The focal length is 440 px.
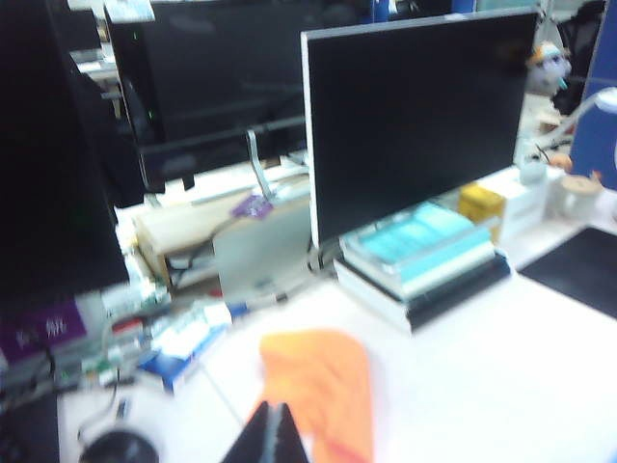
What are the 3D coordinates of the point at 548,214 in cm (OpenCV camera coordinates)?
(59.2, -4.6, 112.6)

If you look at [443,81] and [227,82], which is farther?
[227,82]

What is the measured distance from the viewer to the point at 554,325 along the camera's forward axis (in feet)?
2.563

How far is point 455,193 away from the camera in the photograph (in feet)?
3.449

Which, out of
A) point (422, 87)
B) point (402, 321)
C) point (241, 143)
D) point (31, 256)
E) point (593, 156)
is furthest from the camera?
point (593, 156)

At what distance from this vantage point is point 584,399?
64.1cm

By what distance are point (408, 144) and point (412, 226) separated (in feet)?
0.759

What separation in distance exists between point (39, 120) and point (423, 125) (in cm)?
55.8

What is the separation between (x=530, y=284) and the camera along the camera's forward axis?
89.2 centimetres

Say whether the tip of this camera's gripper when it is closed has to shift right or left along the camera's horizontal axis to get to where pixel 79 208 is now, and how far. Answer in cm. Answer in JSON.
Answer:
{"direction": "left", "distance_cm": 23.6}

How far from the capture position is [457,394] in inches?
26.08

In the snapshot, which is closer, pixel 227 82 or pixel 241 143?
pixel 227 82

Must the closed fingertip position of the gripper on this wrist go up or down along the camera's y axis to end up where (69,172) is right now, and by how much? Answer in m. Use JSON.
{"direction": "up", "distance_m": 0.098}

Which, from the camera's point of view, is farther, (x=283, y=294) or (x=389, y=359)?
(x=283, y=294)

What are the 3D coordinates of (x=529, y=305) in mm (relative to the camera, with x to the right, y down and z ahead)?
(403, 138, 833)

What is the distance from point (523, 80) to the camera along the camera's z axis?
86.3cm

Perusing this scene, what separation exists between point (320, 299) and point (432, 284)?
221mm

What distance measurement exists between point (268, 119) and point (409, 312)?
1.630 feet

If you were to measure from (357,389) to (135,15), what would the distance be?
2.256ft

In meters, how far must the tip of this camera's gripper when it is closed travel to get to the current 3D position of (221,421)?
0.609

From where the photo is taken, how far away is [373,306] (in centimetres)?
84.0

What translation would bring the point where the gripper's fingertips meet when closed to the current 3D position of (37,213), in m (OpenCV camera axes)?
(-0.268, -0.057, 0.340)

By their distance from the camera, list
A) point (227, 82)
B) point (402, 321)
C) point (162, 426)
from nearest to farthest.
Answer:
point (162, 426)
point (402, 321)
point (227, 82)

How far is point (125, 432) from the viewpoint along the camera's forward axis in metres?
0.592

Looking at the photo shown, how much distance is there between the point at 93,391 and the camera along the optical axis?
2.296 ft

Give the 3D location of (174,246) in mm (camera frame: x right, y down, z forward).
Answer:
(-269, 26, 824)

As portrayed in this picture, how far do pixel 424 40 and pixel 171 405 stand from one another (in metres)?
0.678
